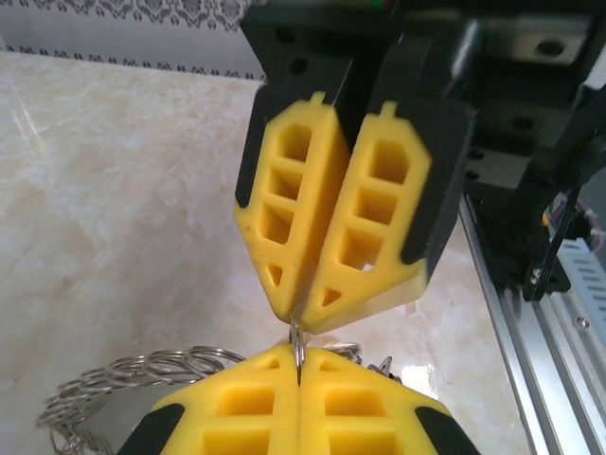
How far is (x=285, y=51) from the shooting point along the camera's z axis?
118 mm

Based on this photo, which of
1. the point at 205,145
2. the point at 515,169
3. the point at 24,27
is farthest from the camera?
the point at 24,27

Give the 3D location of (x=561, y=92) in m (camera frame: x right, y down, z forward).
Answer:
(0.072, -0.037, 0.100)

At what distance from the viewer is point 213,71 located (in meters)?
0.64

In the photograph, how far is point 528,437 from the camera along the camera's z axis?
0.26 meters

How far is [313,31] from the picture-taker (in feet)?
0.35

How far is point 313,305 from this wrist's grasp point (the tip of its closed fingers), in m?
0.02

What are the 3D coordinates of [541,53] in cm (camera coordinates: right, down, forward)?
(6.2, -4.5, 9.4)

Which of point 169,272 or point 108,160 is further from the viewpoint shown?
point 108,160

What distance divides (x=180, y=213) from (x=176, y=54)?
1.272 feet

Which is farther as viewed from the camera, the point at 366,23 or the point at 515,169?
the point at 515,169

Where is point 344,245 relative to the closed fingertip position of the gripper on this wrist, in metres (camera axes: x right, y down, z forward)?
(0.012, -0.030, 0.006)

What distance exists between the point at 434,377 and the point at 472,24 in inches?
10.06

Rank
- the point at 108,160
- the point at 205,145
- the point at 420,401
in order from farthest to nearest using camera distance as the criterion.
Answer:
1. the point at 205,145
2. the point at 108,160
3. the point at 420,401

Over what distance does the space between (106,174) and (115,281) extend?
0.14 meters

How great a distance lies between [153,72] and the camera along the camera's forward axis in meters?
0.55

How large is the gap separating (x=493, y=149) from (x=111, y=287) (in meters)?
0.29

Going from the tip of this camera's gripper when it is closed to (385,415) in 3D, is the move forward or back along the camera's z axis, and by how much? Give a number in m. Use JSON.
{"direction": "back", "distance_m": 0.031}

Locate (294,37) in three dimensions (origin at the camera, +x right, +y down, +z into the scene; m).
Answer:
(-0.001, -0.059, 0.113)

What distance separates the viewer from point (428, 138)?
3.46 inches

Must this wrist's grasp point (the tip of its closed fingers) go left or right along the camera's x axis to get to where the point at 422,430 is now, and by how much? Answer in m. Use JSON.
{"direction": "right", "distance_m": 0.019}

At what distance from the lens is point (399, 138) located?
0.09 m

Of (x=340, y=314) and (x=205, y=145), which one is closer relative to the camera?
(x=340, y=314)

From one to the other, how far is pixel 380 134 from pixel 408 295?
4.4cm

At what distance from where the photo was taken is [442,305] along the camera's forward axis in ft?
1.05

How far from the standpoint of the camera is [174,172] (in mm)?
408

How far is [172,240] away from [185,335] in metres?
0.10
